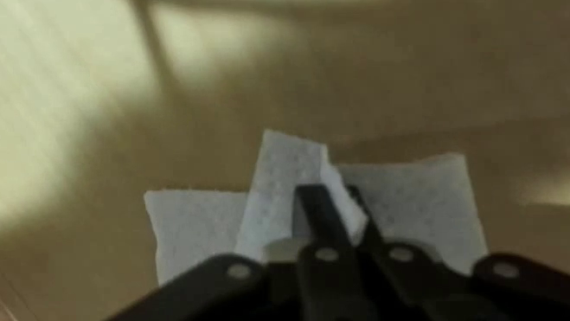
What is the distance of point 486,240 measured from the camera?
17.6 cm

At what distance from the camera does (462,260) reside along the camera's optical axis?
0.168 meters

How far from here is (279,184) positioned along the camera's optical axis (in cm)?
17.7

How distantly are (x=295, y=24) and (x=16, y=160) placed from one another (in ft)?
0.344

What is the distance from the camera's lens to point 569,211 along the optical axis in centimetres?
16.8

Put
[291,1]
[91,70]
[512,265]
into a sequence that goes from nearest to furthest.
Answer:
[512,265], [291,1], [91,70]

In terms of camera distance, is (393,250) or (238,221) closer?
(393,250)

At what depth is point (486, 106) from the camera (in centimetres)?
16.1

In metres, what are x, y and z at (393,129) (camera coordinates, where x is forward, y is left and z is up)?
(0.168, -0.028, 0.008)

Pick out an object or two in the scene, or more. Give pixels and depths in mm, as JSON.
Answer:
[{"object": "white napkin", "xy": [418, 200], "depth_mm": 169}]

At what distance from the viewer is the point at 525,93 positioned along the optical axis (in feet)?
0.516

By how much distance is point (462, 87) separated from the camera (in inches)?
6.29

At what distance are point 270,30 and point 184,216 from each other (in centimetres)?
6.4

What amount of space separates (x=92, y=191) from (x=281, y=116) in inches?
2.77

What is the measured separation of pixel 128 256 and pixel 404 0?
0.395 feet

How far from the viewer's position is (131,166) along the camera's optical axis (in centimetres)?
19.2

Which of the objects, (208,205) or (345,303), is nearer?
(345,303)

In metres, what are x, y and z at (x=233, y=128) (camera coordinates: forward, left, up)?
(0.178, 0.015, 0.009)
